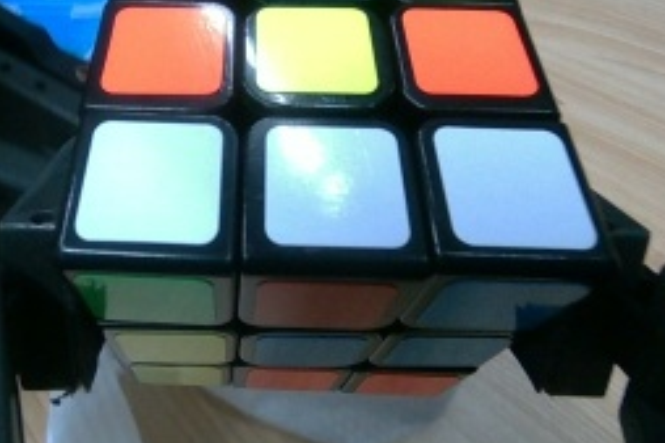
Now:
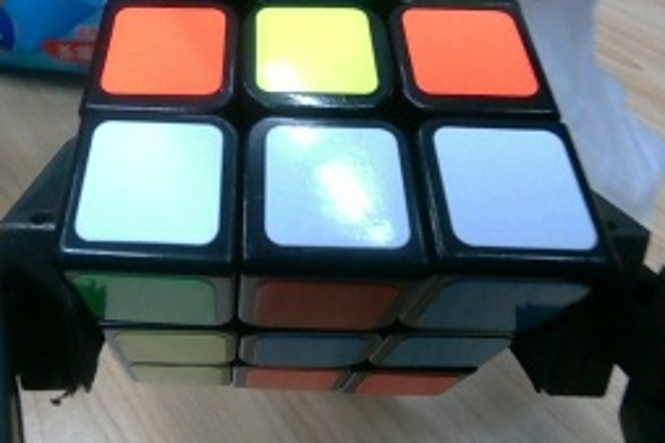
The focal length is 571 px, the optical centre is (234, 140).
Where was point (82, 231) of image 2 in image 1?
on the gripper
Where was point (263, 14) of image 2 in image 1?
moved
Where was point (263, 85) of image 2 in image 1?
moved
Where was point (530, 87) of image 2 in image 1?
on the gripper
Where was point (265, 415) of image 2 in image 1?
out of view
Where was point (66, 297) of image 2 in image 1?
on the gripper
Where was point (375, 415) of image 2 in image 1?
out of view
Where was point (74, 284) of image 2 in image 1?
on the gripper
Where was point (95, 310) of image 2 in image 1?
on the gripper
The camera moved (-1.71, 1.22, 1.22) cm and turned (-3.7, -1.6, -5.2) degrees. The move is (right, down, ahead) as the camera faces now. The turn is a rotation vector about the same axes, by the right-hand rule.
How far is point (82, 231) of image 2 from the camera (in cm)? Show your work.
In image 1: it moves with the camera, so can't triangulate
Depth by eye ≈ 6.3 cm
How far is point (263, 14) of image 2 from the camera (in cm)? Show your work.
In image 1: it moved, so can't triangulate
Depth by eye ≈ 8.1 cm
